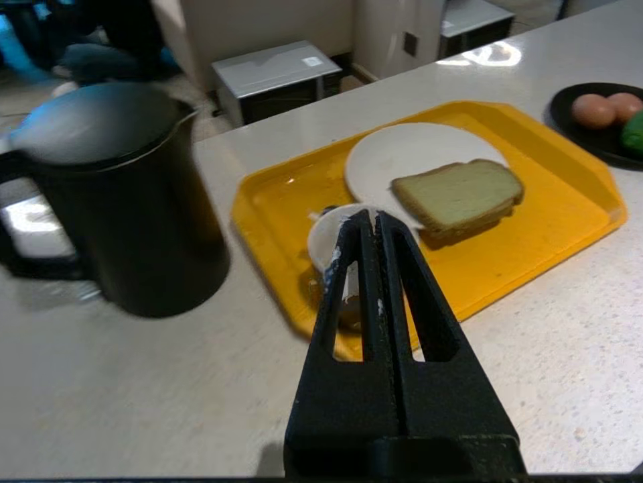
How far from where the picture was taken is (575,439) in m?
0.332

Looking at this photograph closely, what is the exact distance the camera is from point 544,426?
340mm

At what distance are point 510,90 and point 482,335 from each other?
458mm

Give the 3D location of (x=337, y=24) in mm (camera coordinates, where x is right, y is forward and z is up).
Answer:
(81, 2108, 1061)

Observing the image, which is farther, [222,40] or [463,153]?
[222,40]

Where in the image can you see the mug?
[322,237]

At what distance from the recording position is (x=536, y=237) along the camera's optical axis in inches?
18.56

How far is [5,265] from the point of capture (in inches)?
13.90

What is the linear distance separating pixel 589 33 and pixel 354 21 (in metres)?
1.544

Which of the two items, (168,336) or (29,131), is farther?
(168,336)

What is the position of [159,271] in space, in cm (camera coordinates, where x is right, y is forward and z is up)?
(-13.7, 36.9, -2.5)

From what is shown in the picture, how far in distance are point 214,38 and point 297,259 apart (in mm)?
1708

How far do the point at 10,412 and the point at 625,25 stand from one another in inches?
44.82

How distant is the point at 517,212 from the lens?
500 millimetres

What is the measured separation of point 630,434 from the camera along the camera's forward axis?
0.333 m

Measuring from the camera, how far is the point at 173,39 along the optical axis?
2054mm

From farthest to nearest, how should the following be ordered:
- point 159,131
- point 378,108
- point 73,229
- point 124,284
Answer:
point 378,108, point 124,284, point 73,229, point 159,131

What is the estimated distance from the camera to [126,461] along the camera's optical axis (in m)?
0.334
